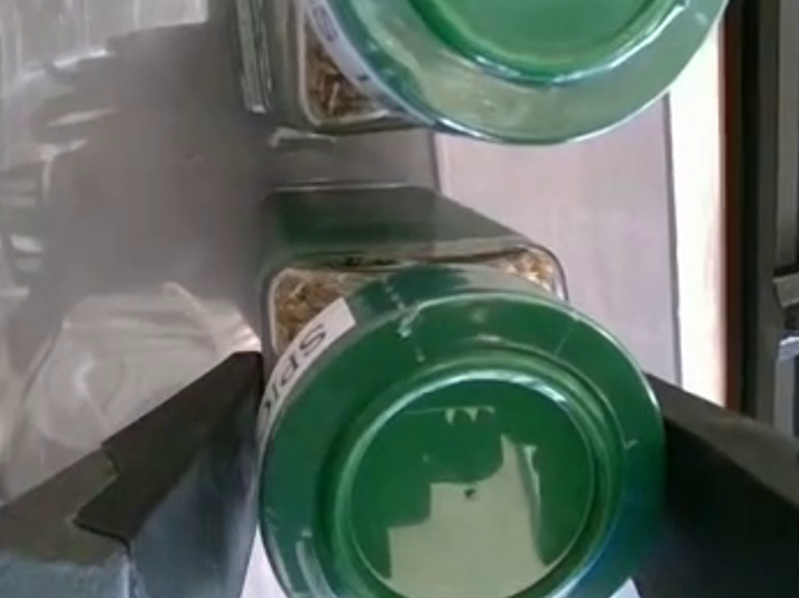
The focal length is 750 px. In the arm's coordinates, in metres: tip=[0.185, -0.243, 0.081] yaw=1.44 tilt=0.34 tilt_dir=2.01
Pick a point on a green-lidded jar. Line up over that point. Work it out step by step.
Green-lidded jar: at (453, 486)
Spot straight below the gripper: (430, 385)
Offset right in the picture ≈ -0.009 m, ignoring height (the point only appears right of the landing spot because of the viewpoint)
Offset up in the picture ≈ 0.000 m
Picture right, in the arm's axes = (cos(yaw), sin(yaw)) = (cos(1.44), sin(1.44)) = (0.130, 0.991)
Picture up, in the arm's axes = (-sin(yaw), cos(yaw)) = (-0.991, 0.130)
Move = offset right × picture right + offset up × picture up = -0.009 × (0.130, 0.991) + 0.000 × (-0.991, 0.130) = (-0.001, -0.009) m
Target = tip + move = (0.185, -0.243) + (-0.001, -0.009) = (0.184, -0.252) m
Length of the move = √((-0.001)² + (-0.009)²) = 0.009 m
Lined up to begin with (within 0.02 m)? 0.009 < 0.02, so yes
